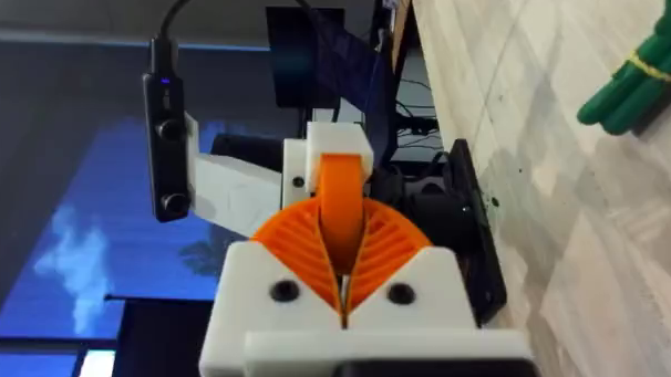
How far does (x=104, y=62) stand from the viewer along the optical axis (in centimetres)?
296.7

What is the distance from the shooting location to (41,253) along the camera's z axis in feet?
7.48

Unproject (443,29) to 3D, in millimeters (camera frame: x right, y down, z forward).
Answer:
(154, -228, 576)

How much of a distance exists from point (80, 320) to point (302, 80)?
1.72 m

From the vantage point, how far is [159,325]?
1619 millimetres

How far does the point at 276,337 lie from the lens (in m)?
0.11

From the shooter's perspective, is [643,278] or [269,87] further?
[269,87]

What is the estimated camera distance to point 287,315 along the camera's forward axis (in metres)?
0.13

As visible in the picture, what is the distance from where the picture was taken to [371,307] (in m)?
0.14

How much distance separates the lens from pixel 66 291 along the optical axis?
7.228 ft

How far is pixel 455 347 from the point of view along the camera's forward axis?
0.365ft

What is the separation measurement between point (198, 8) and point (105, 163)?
4.309ft

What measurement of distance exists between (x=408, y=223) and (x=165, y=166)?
0.768 ft

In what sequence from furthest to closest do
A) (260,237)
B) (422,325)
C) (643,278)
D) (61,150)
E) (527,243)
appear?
(61,150)
(527,243)
(643,278)
(260,237)
(422,325)

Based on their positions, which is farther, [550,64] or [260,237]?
[550,64]

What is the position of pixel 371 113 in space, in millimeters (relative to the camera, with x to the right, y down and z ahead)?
(99, -208, 1116)

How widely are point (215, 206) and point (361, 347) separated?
245 millimetres

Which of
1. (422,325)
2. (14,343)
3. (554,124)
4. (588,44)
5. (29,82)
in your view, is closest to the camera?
(422,325)

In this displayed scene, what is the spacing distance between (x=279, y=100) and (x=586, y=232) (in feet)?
6.36

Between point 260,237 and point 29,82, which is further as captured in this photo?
point 29,82

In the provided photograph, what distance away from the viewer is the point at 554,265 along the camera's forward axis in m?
0.29

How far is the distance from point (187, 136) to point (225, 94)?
9.227ft

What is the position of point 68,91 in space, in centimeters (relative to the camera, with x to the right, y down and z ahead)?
(-187.5, -68.5, 281.7)
